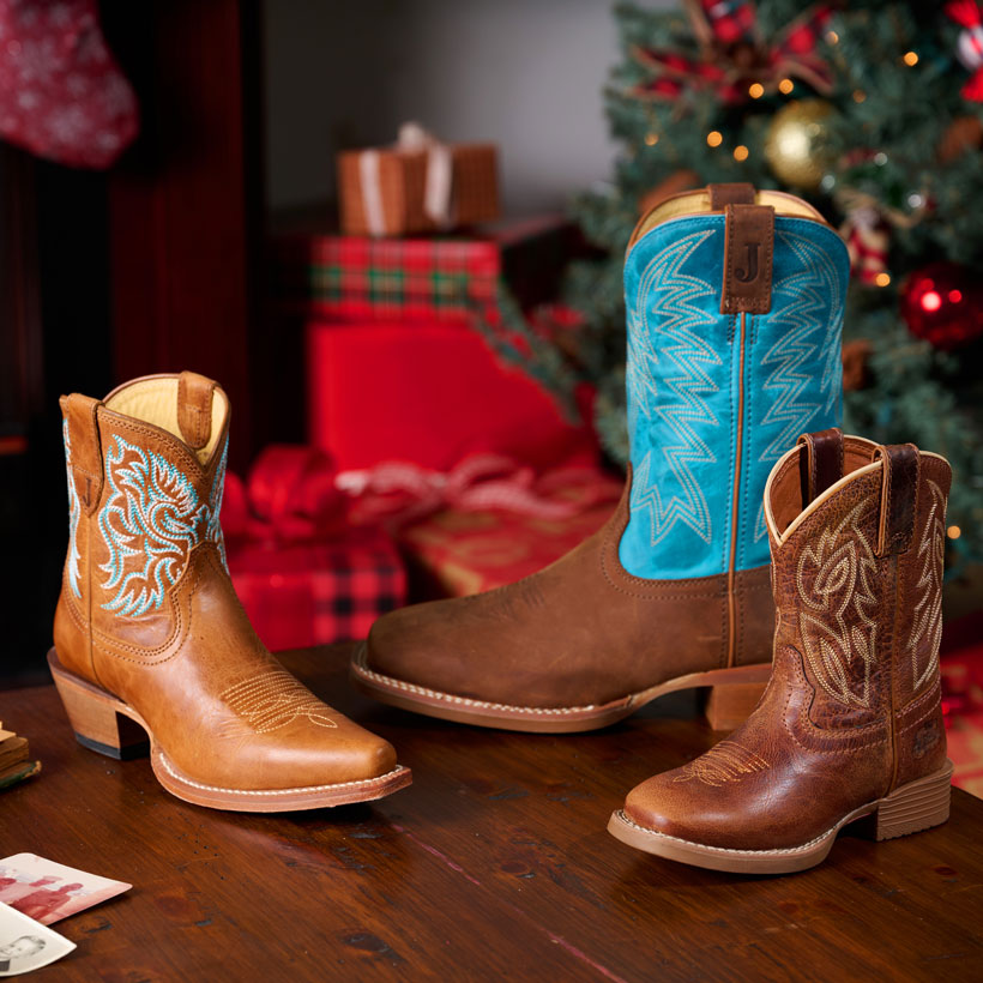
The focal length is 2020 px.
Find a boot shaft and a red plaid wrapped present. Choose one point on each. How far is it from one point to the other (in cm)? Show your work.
Boot shaft: pixel (724, 369), depth ≈ 114.9 cm
Red plaid wrapped present: pixel (421, 270), depth ≈ 205.0 cm
Offset in the image plane ≈ 25.6 cm
Depth offset = 205.0 − 114.9 = 90.1 cm
Straight-line distance = √(offset in the image plane² + depth offset²) = √(25.6² + 90.1²) = 93.7 cm
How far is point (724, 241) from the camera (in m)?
1.13
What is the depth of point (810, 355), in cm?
115.7
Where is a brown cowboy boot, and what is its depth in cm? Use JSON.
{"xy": [677, 496], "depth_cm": 117.6}
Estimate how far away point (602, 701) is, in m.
1.18
